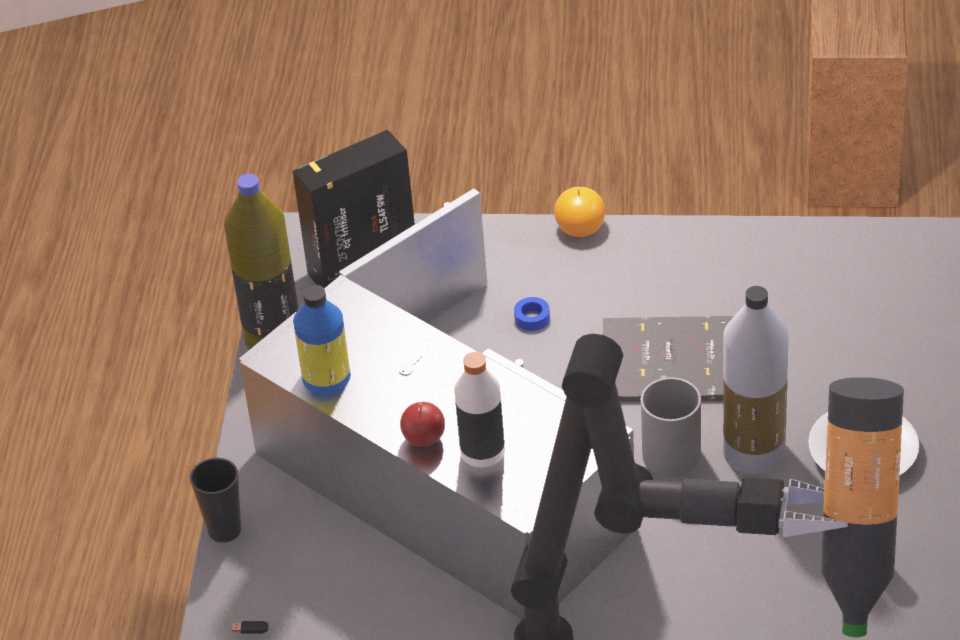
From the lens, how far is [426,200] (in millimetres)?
5460

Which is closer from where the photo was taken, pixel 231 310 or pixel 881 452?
pixel 881 452

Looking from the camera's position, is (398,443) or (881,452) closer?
(881,452)

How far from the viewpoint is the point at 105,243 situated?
17.806ft

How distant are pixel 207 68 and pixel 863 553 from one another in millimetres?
2958

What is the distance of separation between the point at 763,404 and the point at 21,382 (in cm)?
196.7

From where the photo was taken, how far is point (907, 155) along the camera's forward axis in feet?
17.940

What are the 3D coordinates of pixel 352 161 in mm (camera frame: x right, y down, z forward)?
(-189, -235, 3963)

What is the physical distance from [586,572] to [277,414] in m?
0.485

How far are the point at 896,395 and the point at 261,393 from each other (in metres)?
0.987

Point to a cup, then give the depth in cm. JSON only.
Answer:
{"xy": [218, 497], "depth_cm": 364.8}

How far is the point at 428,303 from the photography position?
3987mm

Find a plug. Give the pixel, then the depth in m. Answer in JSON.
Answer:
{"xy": [250, 627], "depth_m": 3.604}

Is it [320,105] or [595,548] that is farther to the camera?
[320,105]

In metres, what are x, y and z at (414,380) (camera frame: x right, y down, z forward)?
(-0.090, 0.083, 3.663)

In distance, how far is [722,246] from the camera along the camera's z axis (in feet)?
13.430

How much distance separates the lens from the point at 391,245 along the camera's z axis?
386.0cm

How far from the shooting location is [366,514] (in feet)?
12.207

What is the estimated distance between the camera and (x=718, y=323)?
395.8cm
